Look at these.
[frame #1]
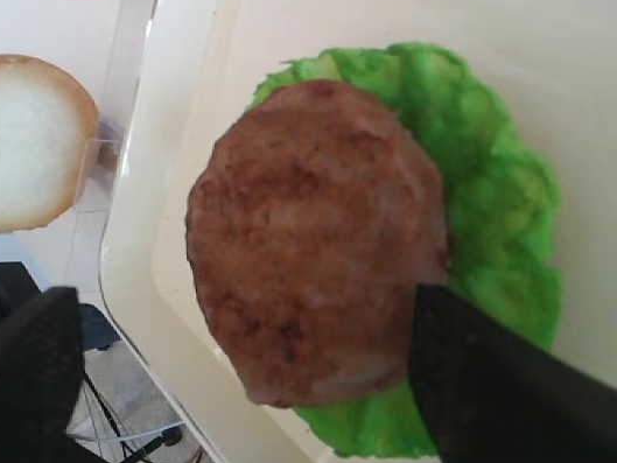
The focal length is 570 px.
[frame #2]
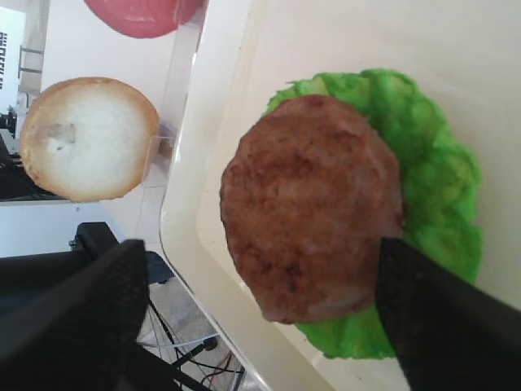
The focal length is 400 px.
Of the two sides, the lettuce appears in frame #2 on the right.
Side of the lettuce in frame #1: right.
